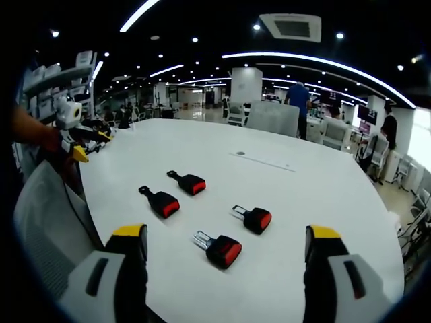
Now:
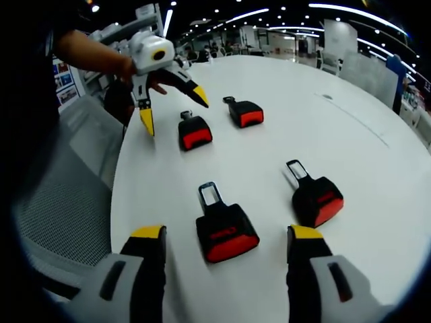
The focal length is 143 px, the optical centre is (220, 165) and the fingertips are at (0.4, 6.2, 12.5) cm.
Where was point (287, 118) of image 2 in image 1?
[219, 180]
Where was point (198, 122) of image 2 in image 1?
[166, 197]
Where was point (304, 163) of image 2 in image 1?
[241, 205]
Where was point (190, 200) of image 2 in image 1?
[189, 245]
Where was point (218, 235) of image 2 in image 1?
[224, 249]
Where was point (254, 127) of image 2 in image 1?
[201, 192]
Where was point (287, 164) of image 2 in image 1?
[233, 208]
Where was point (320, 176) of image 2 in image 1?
[253, 208]
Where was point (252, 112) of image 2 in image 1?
[198, 183]
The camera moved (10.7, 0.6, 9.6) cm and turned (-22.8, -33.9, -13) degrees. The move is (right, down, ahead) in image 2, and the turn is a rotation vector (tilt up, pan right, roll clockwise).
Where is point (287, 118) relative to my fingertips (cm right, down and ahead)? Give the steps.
In image 1: (219, 180)
Lens distortion: too large to triangulate
Estimated depth ≈ 25.4 cm
Right of the camera ≈ 13.6 cm
Down from the camera ≈ -9.5 cm
From the fingertips = (right, down, depth) − fingertips = (13.6, -9.5, 25.4) − (0.4, 6.2, 12.5) = (13.2, -15.7, 12.9) cm
Between the fingers? no
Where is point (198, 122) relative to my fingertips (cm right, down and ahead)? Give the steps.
In image 1: (166, 197)
Lens distortion: too large to triangulate
Estimated depth ≈ 22.8 cm
Right of the camera ≈ -3.7 cm
Down from the camera ≈ -7.0 cm
From the fingertips = (right, down, depth) − fingertips = (-3.7, -7.0, 22.8) − (0.4, 6.2, 12.5) = (-4.1, -13.2, 10.3) cm
Between the fingers? no
